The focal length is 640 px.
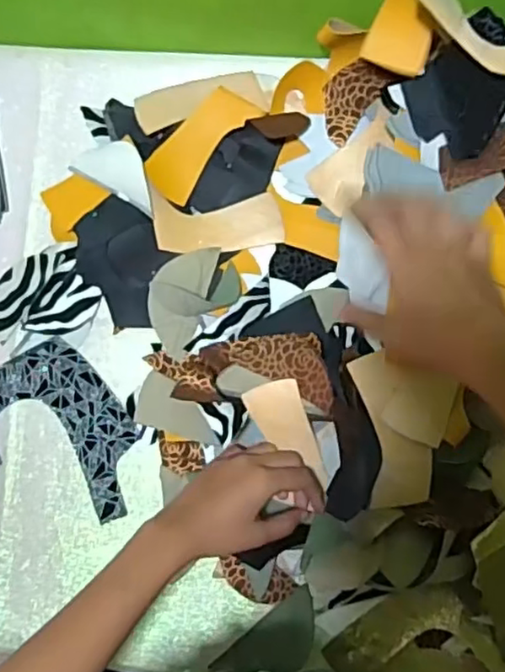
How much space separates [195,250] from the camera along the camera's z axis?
2.000ft

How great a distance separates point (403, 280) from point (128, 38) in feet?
1.20

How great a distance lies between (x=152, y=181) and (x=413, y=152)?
0.778 feet

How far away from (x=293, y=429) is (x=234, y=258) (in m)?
0.17

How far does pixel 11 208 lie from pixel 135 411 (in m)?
0.24

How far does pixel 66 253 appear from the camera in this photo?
2.007 feet

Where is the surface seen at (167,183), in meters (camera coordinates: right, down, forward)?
(-0.081, -0.146, 0.603)

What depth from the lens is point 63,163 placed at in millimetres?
634

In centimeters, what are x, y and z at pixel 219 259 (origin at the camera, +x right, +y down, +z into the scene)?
(-3.2, -7.3, 60.9)

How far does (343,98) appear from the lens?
58.8cm

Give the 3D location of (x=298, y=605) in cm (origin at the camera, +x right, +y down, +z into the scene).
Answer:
(4.2, 24.6, 58.6)

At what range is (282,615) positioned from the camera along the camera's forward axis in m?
0.59

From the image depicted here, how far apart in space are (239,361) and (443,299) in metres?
0.21

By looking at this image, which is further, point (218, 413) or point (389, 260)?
point (218, 413)

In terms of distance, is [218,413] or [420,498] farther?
[218,413]

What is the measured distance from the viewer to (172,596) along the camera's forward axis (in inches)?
23.34

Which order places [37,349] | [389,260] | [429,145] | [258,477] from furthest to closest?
[37,349], [429,145], [258,477], [389,260]

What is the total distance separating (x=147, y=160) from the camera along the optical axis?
1.951 feet

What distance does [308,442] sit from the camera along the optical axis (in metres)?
0.55

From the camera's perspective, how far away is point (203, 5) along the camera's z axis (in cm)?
54.6

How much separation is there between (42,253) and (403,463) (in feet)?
1.26

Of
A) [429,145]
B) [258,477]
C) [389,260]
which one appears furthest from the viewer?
[429,145]
